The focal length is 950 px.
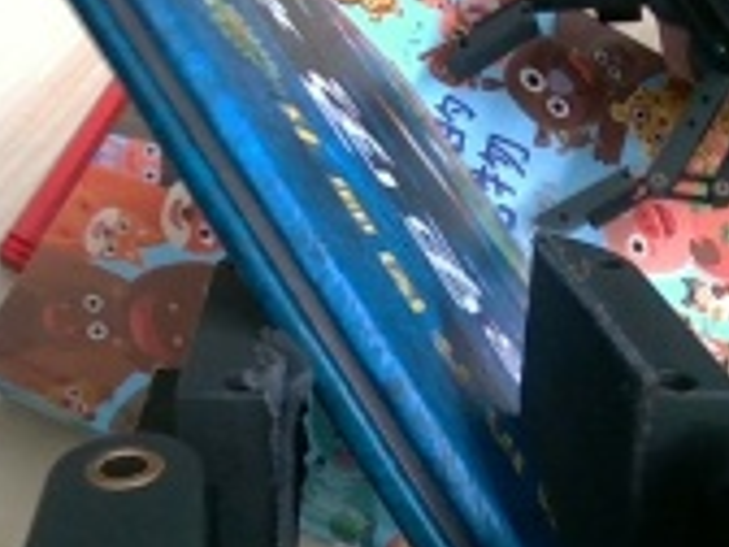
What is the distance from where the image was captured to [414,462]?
7.8 centimetres

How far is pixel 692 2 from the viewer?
0.343 meters

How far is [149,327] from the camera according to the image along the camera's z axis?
0.310 metres

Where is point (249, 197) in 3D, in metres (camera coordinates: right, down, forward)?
(-0.010, -0.007, 0.081)

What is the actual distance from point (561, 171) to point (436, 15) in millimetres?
85

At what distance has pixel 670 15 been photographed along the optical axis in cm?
35.4

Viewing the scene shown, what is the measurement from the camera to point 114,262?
31.4 cm

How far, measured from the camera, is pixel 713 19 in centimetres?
33.9

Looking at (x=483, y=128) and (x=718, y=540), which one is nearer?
(x=718, y=540)

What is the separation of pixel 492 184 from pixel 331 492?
0.142m

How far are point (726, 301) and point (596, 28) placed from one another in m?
0.135

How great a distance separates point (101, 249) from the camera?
314 millimetres

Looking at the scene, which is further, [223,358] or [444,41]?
[444,41]

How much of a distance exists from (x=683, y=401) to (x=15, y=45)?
0.349 metres

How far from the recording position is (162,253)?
321mm

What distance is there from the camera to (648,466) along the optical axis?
7.5 cm

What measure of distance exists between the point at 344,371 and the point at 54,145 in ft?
1.006

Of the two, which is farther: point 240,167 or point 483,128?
point 483,128

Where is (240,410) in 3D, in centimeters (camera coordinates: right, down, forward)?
(-1.0, 1.1, 7.5)

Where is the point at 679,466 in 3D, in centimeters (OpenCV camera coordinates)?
(2.5, 1.5, 7.5)

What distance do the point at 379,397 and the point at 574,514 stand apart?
0.023 meters
